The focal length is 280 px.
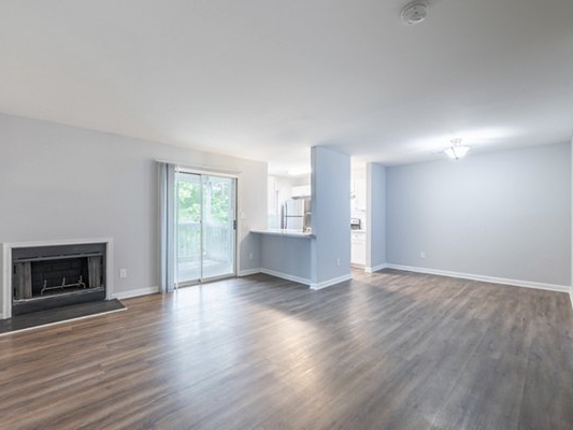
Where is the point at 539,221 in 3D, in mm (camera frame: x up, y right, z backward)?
(-121, 4329, -4980)

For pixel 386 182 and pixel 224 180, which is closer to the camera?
pixel 224 180

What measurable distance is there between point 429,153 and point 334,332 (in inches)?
158

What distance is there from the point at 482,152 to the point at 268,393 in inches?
224

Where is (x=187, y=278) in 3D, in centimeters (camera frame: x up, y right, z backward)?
(-118, -183, -505)

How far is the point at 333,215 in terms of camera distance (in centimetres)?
528

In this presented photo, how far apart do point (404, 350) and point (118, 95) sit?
3752 mm

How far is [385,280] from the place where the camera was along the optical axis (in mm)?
5592

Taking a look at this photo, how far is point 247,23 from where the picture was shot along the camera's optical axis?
5.68ft

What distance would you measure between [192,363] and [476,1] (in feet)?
10.5

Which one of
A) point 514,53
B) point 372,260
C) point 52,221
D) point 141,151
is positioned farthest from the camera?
point 372,260

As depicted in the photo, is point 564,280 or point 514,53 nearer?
point 514,53

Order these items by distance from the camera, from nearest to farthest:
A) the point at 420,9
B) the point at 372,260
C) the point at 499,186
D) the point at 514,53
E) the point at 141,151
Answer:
the point at 420,9, the point at 514,53, the point at 141,151, the point at 499,186, the point at 372,260

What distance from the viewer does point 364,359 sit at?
2.52 m

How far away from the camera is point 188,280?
199 inches

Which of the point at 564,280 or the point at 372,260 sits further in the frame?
the point at 372,260

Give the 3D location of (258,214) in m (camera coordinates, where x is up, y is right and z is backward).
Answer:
(0.01, -0.63, -6.10)

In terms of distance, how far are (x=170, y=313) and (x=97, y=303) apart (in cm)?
115

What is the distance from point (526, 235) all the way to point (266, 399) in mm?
5466

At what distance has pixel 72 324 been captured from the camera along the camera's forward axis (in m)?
3.13

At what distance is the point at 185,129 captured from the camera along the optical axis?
3.88m

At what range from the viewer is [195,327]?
3141 mm

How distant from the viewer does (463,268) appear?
19.0ft
